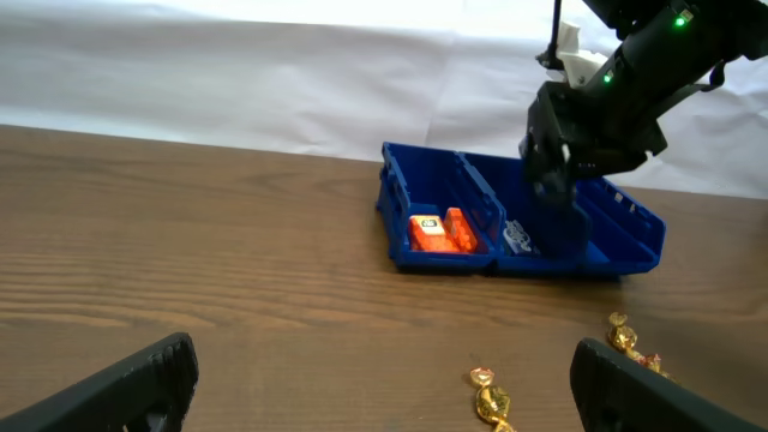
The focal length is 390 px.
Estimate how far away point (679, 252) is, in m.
0.547
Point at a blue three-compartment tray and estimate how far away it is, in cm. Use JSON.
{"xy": [571, 235], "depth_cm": 41.7}
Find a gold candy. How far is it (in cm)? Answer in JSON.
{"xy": [492, 401], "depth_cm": 27.6}
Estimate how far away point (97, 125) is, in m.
0.547
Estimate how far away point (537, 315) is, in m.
0.382
